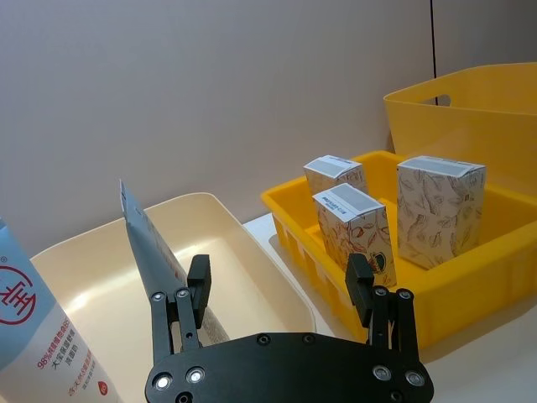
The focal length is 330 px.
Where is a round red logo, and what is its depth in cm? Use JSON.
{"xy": [18, 297], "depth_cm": 20.1}
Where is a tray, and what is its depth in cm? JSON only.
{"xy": [90, 272], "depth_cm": 43.1}
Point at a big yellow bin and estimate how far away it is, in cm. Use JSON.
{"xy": [487, 126], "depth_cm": 34.7}
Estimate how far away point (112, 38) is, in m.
0.379
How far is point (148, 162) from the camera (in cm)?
44.0
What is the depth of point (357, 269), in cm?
17.2
